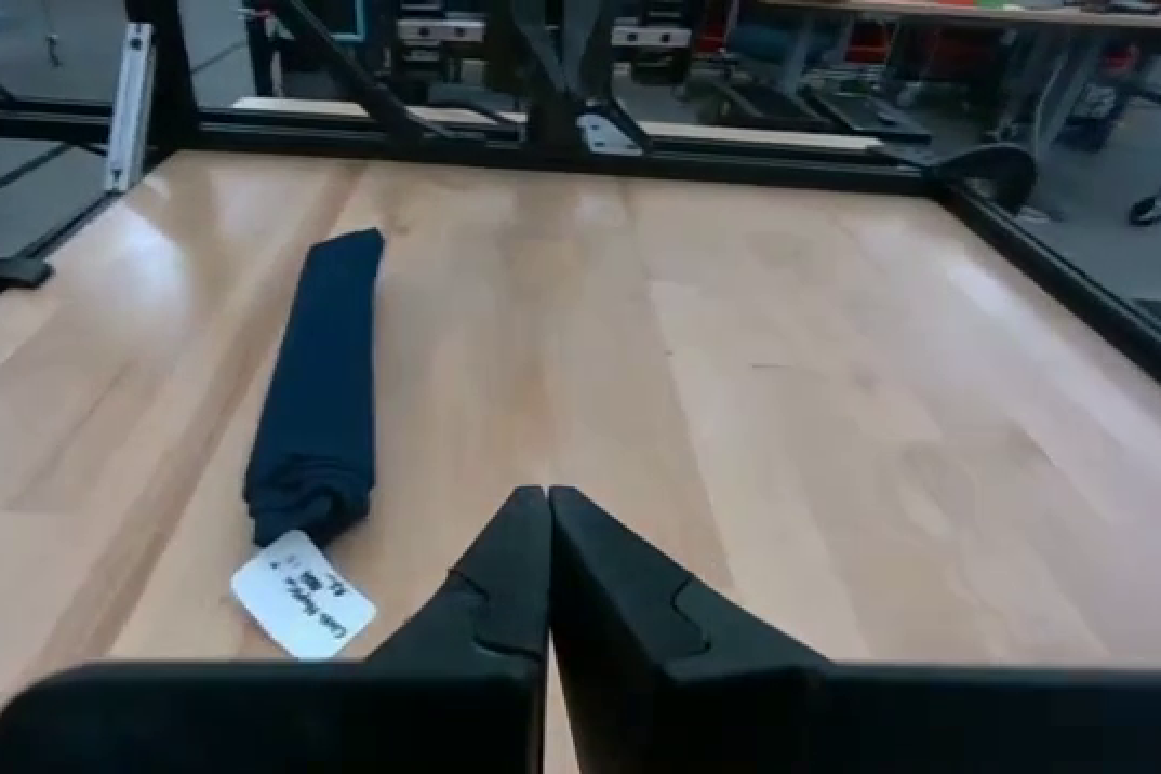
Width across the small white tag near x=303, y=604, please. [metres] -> 0.033 m
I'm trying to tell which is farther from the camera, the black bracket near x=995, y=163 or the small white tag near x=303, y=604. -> the black bracket
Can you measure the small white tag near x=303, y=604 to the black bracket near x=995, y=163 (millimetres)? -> 731 mm
